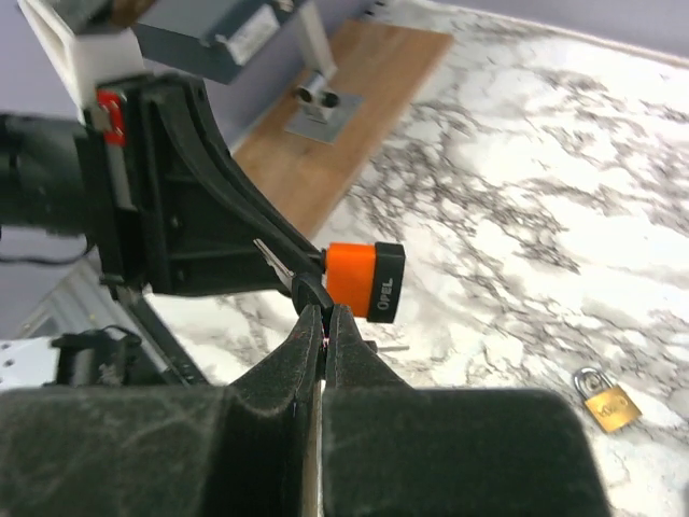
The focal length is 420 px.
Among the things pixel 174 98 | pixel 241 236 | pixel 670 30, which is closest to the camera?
pixel 174 98

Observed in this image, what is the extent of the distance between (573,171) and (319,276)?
1.412 ft

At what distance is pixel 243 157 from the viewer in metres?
0.685

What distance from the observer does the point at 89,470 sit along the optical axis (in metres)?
0.031

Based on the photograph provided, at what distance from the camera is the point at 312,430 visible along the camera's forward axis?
0.044 m

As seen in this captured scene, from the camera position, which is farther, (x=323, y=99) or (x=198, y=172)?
(x=323, y=99)

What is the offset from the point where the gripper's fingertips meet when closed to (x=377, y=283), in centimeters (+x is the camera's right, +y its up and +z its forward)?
(2.2, 0.7, 8.1)

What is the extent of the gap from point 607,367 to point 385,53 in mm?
572

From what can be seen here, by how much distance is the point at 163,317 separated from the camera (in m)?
0.596

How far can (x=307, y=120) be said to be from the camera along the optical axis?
26.60 inches

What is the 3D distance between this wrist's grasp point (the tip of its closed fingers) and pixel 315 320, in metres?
0.022

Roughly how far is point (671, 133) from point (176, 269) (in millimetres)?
585

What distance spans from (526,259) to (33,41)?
0.641m

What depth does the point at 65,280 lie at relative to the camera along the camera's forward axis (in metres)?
0.686

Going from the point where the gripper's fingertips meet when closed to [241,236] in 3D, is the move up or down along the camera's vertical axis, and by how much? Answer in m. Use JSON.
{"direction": "up", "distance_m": 0.032}

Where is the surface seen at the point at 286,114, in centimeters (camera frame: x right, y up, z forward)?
(-10.1, 24.3, 70.3)

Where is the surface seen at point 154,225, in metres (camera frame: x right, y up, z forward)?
(-0.089, 0.016, 0.193)

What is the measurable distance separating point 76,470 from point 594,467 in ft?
0.126

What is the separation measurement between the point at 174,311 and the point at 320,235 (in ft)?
0.763

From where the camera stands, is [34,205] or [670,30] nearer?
[34,205]

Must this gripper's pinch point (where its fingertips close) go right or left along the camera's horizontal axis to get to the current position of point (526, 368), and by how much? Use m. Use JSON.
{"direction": "right", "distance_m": 0.191}

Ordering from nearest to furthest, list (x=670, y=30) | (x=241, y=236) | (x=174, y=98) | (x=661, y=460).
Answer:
1. (x=174, y=98)
2. (x=241, y=236)
3. (x=661, y=460)
4. (x=670, y=30)

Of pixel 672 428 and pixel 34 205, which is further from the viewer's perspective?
pixel 672 428

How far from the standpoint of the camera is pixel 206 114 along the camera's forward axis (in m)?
0.205

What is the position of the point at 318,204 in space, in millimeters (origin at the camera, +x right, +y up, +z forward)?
(-41, 80, 597)

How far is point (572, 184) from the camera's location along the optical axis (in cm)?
51.3

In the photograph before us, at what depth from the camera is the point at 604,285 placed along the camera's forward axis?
0.448 metres
